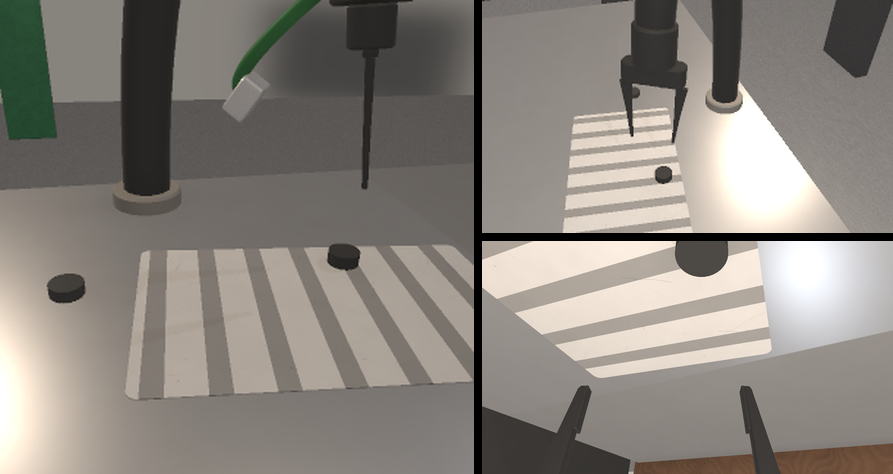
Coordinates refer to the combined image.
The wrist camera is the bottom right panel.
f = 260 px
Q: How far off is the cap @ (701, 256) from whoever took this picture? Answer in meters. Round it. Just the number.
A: 0.17
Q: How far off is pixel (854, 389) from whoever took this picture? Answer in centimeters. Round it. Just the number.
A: 34
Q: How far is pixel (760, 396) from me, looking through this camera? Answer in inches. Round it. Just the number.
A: 14
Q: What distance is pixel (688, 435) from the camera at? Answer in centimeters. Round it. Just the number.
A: 53
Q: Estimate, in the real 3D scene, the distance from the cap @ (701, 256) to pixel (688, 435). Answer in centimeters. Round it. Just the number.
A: 43
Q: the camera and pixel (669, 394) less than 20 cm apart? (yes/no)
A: No.
